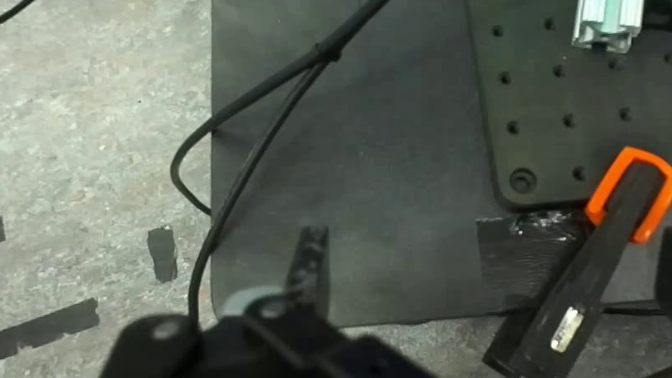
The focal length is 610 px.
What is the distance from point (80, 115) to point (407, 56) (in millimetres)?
1087

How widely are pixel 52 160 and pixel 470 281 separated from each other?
3.741 feet

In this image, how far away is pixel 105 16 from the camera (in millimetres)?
1309

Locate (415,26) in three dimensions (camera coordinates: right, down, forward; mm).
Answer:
(42, -86, 318)

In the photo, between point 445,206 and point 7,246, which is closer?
point 445,206

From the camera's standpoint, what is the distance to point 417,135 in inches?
11.93

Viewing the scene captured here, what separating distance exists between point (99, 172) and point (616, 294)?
43.82 inches

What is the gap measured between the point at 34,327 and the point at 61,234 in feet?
0.567

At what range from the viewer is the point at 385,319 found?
0.281 metres

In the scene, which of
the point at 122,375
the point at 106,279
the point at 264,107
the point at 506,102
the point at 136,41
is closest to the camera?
the point at 122,375

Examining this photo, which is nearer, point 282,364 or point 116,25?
point 282,364

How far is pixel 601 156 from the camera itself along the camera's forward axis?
0.891 ft

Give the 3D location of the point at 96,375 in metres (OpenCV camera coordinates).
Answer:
(-0.419, 0.327, 1.107)

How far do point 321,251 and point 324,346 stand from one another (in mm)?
45

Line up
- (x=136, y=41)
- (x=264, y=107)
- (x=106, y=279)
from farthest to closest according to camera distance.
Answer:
1. (x=136, y=41)
2. (x=106, y=279)
3. (x=264, y=107)

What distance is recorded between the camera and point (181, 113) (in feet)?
3.974

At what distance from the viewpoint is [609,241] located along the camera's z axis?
240mm

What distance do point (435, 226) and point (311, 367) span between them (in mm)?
201

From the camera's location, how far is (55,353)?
1131mm

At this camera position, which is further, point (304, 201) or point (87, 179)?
point (87, 179)

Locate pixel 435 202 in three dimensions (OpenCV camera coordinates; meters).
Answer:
(0.048, 0.007, 0.293)

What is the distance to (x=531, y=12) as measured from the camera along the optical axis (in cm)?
29.6

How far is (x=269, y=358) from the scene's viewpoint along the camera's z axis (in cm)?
10.9
